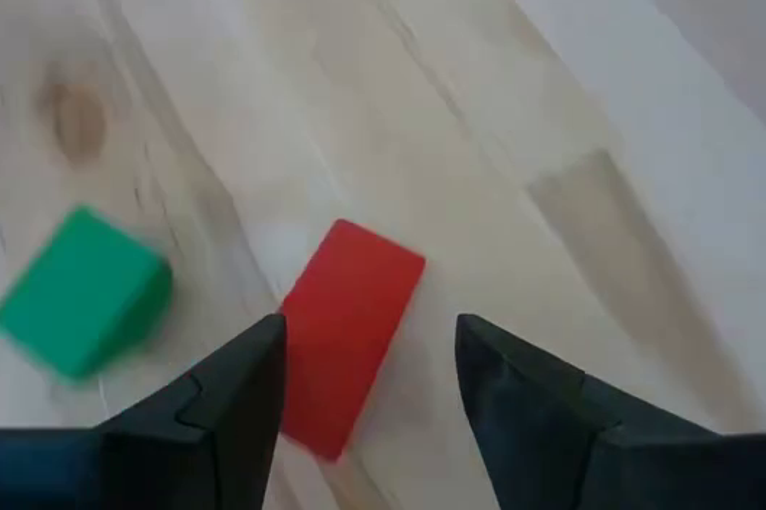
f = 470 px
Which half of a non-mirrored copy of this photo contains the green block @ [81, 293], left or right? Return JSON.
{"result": "left"}
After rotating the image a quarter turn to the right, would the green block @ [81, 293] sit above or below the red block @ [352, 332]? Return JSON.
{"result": "above"}
